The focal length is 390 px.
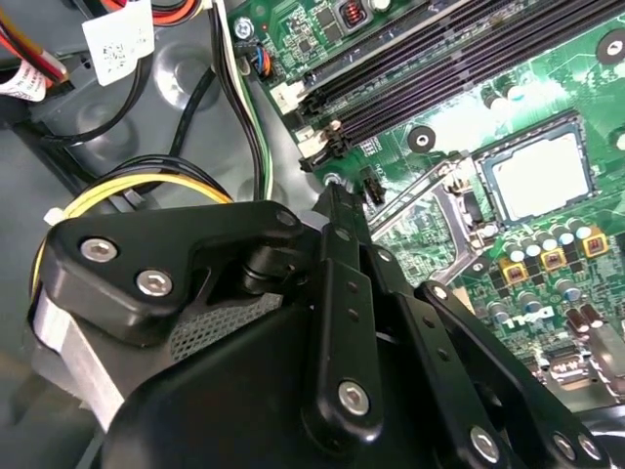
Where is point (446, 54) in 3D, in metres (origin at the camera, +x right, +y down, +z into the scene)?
(0.051, -0.068, 0.146)

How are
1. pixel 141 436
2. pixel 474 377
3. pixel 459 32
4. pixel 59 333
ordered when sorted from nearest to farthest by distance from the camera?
pixel 141 436, pixel 59 333, pixel 474 377, pixel 459 32

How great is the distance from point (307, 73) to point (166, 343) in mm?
114

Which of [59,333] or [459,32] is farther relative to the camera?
[459,32]

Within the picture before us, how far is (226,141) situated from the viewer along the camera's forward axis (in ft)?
0.611

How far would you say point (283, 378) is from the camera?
69 millimetres

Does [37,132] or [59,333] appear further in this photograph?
[37,132]

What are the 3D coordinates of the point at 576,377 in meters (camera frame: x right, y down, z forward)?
(0.154, 0.084, 0.222)

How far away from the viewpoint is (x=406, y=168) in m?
0.175

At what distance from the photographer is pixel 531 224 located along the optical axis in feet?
0.602

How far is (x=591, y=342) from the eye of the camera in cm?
20.8

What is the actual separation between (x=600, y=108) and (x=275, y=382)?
16.9 centimetres

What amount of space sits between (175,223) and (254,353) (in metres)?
0.037

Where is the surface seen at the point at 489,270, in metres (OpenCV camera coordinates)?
(0.093, 0.020, 0.200)

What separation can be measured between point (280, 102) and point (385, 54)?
0.150 ft

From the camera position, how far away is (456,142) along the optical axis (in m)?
0.167

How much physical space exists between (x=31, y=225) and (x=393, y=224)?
0.569 feet

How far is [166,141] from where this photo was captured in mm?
189

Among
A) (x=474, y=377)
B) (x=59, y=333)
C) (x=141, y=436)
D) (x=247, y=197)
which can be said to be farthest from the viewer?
(x=247, y=197)

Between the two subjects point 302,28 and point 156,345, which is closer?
point 156,345

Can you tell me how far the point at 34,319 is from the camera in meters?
0.076

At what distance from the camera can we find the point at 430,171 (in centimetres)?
17.4

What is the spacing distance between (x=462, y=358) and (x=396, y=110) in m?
0.099
